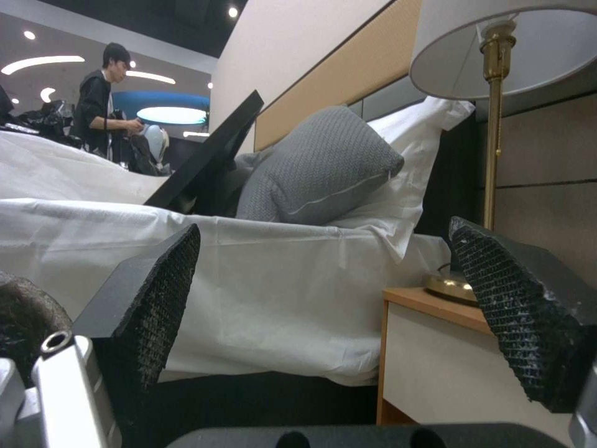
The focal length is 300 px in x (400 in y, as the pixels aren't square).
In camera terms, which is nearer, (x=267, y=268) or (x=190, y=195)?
(x=267, y=268)

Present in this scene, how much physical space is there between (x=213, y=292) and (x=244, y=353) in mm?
86

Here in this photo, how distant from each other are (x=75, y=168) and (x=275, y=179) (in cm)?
51.3

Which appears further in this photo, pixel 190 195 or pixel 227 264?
pixel 190 195

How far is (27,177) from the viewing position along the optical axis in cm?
62.7

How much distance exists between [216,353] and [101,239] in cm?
20.1

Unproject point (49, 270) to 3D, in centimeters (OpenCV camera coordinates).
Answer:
(-32.3, 4.6, 38.4)

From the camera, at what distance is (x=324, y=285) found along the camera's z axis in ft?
1.810

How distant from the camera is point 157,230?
441mm

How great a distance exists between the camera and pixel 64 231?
0.394 metres

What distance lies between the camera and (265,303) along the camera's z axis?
501 mm

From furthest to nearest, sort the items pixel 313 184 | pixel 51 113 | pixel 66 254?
pixel 51 113
pixel 313 184
pixel 66 254

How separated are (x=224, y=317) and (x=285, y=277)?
0.114 m

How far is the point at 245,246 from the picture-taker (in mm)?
500

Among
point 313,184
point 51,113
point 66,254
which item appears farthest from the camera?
point 51,113

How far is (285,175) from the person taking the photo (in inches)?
24.57

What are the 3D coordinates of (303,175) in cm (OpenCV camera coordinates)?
(0.8, -7.4, 62.0)

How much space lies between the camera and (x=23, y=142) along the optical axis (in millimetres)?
663

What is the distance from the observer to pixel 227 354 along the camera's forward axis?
1.512ft

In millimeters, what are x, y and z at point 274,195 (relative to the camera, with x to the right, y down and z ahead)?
(-51, -42, 616)

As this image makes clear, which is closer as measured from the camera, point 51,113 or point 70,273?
point 70,273

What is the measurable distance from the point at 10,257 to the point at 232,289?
0.916 ft

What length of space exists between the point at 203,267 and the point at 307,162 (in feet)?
0.887
